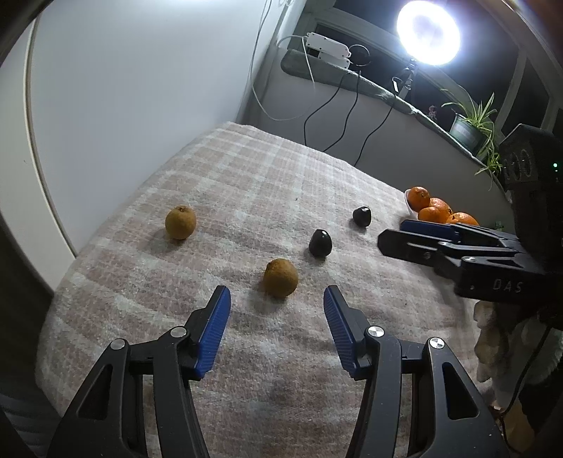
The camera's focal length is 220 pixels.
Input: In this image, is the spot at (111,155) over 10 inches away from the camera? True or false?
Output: false
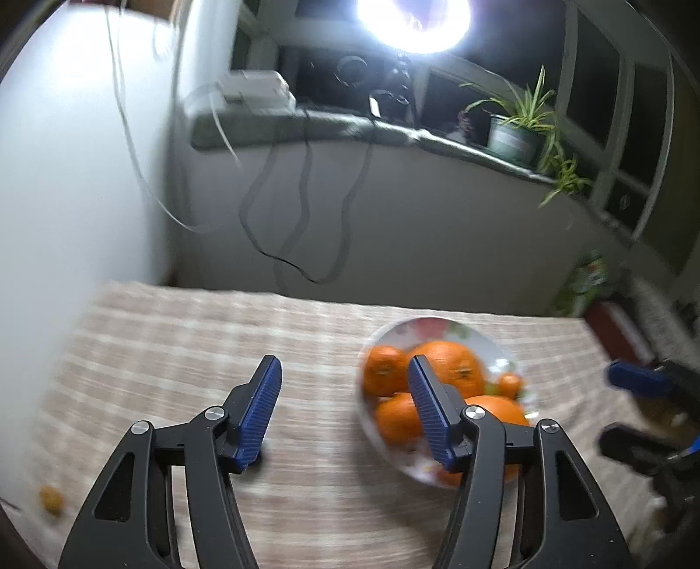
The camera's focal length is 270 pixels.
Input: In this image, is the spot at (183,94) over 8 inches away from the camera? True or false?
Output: true
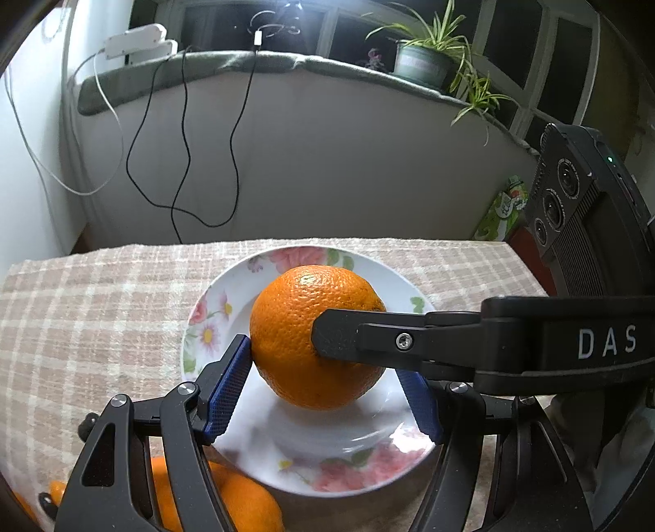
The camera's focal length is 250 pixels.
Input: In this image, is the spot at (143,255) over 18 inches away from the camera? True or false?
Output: false
